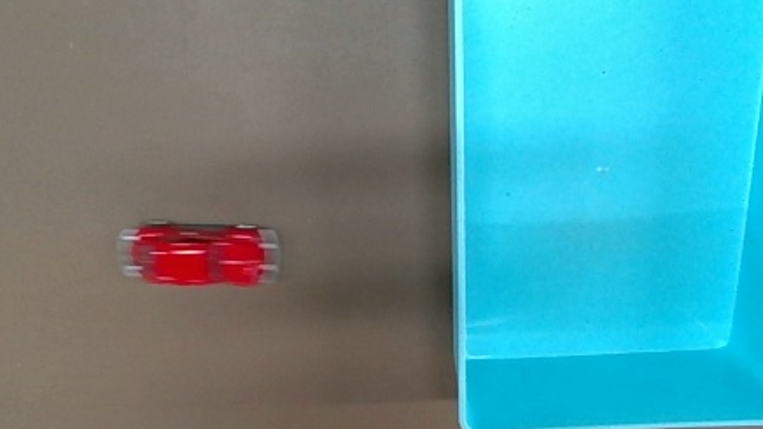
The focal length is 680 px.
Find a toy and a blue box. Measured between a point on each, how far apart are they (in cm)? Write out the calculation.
Toy: at (158, 253), depth ≈ 50.0 cm
Blue box: at (664, 69), depth ≈ 47.9 cm
Offset in the image plane ≈ 38.7 cm
Depth offset = 50.0 - 47.9 = 2.1 cm
Straight-line distance = √(offset in the image plane² + depth offset²) = √(38.7² + 2.1²) = 38.8 cm
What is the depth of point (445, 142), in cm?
50.0
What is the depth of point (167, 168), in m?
0.515
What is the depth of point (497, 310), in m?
0.540
